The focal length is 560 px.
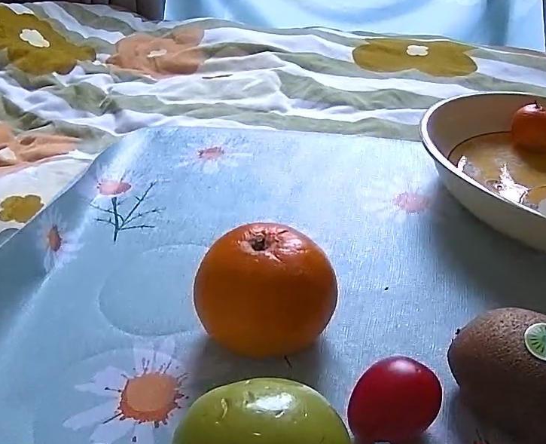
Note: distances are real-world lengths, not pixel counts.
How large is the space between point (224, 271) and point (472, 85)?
3.036 feet

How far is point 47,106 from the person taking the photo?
40.03 inches

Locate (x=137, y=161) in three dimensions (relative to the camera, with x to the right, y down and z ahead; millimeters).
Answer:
(-93, -44, 383)

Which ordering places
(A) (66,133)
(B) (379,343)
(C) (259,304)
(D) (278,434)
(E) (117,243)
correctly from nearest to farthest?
(D) (278,434)
(C) (259,304)
(B) (379,343)
(E) (117,243)
(A) (66,133)

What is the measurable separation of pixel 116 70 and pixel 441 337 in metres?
1.094

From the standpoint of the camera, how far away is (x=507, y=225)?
0.263 meters

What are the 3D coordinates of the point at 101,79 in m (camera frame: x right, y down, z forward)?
(-0.348, -0.306, 1.108)

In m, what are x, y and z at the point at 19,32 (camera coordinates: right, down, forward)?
(-0.565, -0.460, 1.150)

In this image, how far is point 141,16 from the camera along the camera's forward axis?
160.1 centimetres

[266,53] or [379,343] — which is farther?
[266,53]

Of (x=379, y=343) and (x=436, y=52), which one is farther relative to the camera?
(x=436, y=52)

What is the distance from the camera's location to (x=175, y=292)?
261mm

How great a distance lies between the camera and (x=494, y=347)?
17.9 centimetres

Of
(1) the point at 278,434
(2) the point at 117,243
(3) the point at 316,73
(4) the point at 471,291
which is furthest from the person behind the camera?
(3) the point at 316,73

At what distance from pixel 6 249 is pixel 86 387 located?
8.2 cm

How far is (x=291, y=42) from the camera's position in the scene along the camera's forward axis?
118.5cm

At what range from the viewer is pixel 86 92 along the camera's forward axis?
1.058 m

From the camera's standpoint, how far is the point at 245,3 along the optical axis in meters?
1.611

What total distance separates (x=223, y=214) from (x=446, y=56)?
938mm

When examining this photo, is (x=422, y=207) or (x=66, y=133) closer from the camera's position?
(x=422, y=207)

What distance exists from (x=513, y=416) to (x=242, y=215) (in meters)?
0.190

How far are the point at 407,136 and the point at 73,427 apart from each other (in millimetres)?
719

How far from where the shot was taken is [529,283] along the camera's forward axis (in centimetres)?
25.4
